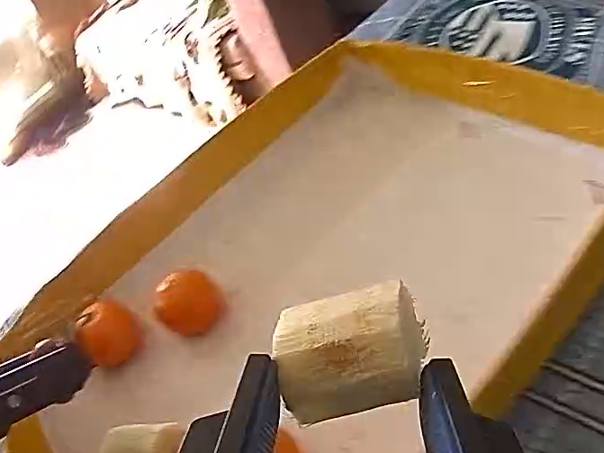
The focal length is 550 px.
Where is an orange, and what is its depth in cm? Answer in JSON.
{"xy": [189, 303], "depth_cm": 26.7}
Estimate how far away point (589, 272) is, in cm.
19.9
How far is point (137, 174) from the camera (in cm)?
200.5
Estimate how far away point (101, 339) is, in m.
0.27
